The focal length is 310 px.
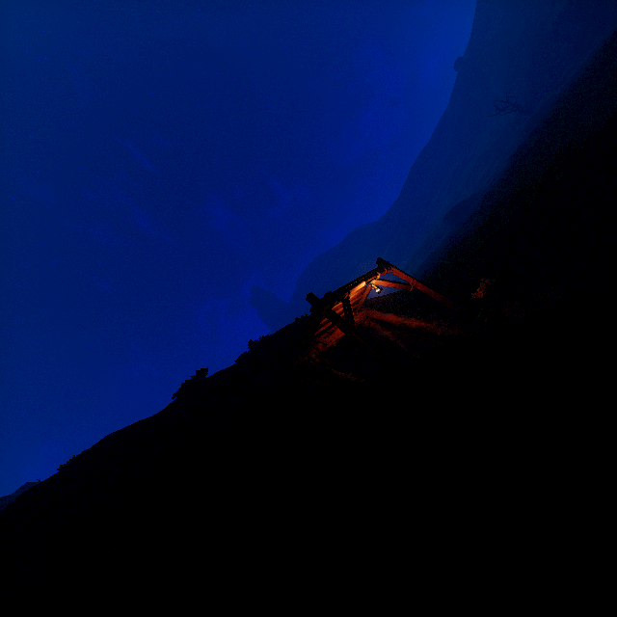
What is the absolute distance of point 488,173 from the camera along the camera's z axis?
2274 inches

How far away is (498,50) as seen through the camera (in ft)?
197

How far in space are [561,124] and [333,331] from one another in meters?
22.4

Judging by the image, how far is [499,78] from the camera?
6022 cm

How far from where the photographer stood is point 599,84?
19.3 metres

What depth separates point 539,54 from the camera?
4647cm

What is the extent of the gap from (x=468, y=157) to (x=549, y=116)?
173 feet

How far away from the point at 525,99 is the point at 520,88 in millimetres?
3636

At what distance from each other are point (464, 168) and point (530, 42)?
91.4 feet

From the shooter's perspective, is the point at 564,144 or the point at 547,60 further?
the point at 547,60

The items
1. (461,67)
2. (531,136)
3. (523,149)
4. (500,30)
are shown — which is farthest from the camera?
(461,67)

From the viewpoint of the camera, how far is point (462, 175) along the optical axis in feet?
242

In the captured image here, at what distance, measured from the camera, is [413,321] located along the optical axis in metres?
12.2

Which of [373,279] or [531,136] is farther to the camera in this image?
[531,136]

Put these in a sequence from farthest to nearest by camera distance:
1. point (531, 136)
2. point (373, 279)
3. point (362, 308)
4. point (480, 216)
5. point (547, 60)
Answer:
point (547, 60) > point (531, 136) > point (480, 216) > point (362, 308) > point (373, 279)

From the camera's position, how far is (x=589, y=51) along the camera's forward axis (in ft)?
120

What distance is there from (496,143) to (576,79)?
30.5 m

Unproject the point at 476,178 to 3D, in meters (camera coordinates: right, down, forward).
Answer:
(33.38, -25.73, 61.22)

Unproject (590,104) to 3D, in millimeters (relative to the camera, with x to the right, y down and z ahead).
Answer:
(17396, -12578, 19031)

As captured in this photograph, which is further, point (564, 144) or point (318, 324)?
point (564, 144)

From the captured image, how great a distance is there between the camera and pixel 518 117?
52250 mm

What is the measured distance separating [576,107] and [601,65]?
10.5 feet

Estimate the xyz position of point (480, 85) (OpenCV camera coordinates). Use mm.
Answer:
(39082, -50686, 70062)
